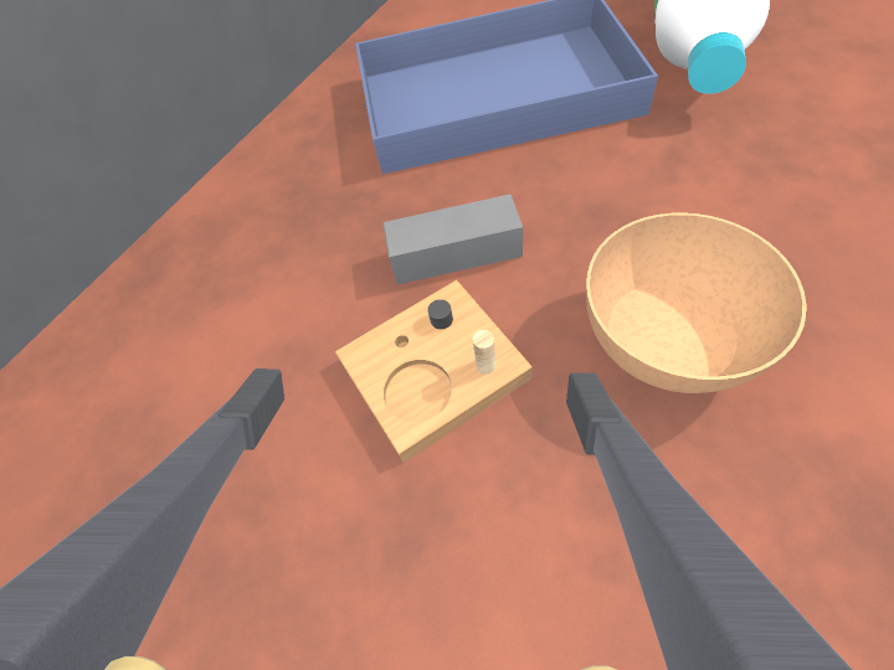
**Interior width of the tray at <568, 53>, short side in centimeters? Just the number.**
10.6

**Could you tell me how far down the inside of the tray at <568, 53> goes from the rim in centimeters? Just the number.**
2.5

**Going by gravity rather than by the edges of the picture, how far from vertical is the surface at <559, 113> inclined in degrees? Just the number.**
0

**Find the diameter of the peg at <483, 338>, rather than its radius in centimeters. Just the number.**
0.9

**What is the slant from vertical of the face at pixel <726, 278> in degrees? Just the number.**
29

